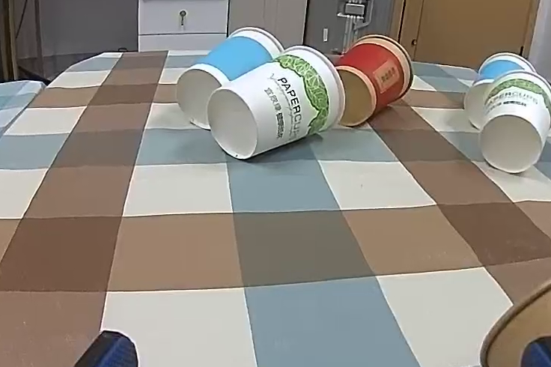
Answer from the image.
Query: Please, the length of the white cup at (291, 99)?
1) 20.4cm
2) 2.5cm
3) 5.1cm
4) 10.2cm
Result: 4) 10.2cm
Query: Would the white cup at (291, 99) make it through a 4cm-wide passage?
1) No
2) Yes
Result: 1) No
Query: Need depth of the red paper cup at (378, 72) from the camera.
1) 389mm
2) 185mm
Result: 1) 389mm
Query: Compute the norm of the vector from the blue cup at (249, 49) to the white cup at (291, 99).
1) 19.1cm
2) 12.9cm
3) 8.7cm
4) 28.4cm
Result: 3) 8.7cm
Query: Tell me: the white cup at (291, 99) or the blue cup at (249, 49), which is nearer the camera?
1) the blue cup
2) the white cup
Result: 2) the white cup
